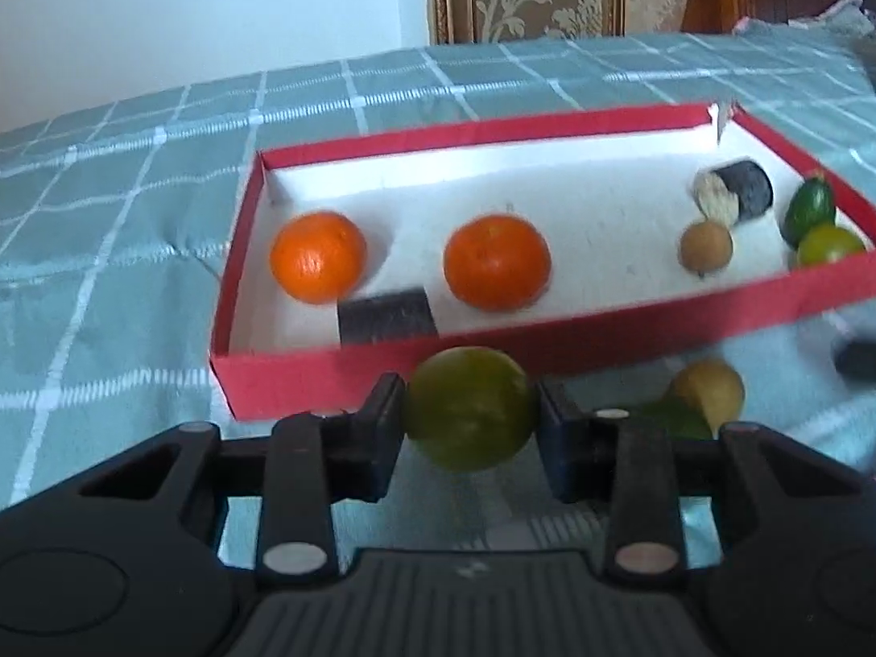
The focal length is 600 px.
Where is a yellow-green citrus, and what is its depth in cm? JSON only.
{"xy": [470, 416], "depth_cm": 12.6}
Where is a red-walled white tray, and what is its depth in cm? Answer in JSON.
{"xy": [843, 287], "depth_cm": 24.0}
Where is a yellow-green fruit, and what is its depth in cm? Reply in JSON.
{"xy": [831, 245], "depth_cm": 24.8}
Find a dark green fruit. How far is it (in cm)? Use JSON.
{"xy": [811, 207], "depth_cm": 28.1}
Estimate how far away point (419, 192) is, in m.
0.36
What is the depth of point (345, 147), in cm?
35.6
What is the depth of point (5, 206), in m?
0.38
